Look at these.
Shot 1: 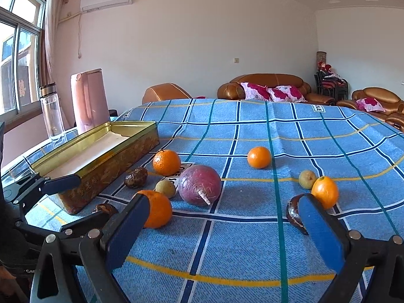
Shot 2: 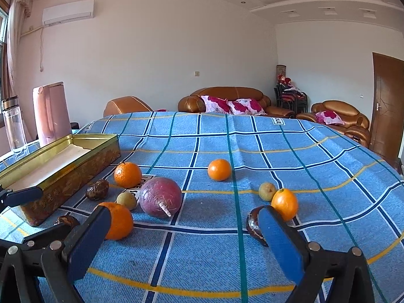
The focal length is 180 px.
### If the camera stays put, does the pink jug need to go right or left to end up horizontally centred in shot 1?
Right.

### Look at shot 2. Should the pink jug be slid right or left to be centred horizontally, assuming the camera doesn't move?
Right.

